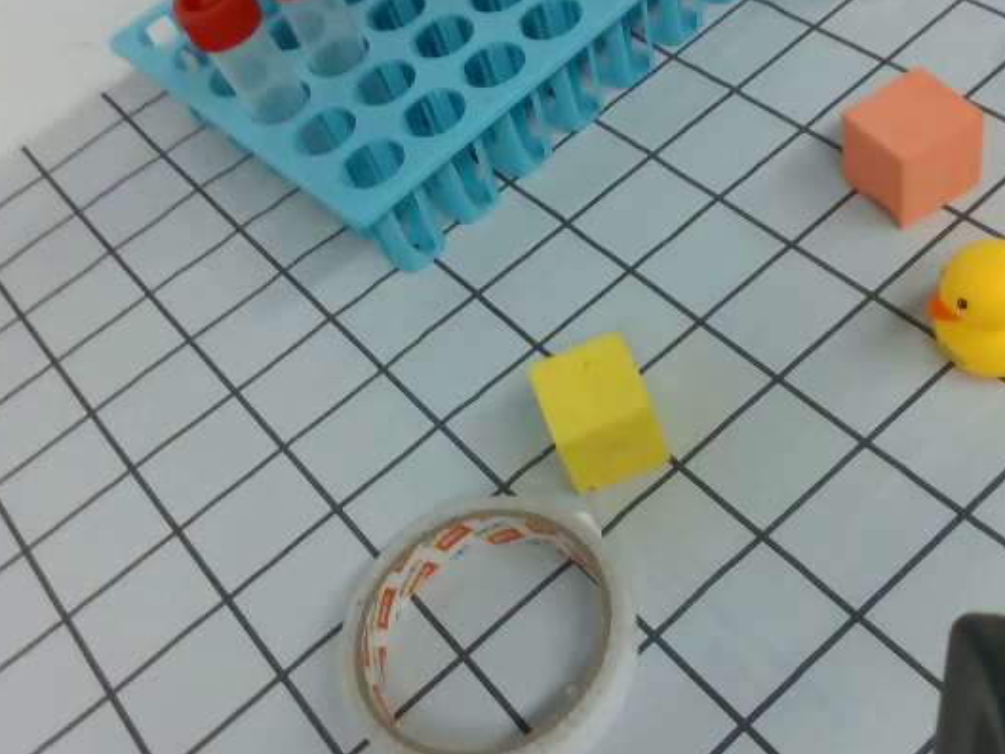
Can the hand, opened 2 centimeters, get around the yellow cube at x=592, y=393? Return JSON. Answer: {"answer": false}
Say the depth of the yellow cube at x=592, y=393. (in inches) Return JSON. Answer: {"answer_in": 14.8}
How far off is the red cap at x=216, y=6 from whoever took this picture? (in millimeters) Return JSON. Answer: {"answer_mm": 433}
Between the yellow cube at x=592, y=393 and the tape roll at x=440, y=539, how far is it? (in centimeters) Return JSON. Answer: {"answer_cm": 7.0}
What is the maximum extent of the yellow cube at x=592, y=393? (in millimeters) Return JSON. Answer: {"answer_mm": 46}
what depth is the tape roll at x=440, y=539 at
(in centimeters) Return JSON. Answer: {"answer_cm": 38.2}
